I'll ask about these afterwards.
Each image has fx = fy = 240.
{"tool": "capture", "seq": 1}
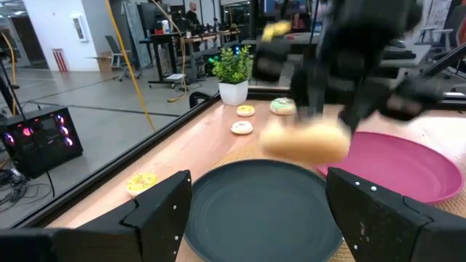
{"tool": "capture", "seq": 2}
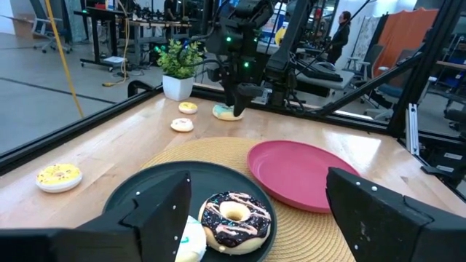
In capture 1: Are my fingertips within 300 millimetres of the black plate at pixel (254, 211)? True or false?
true
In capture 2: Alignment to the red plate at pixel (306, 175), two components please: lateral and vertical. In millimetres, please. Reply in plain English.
Needs 115 millimetres right and 157 millimetres down to point at the red plate at pixel (306, 175).
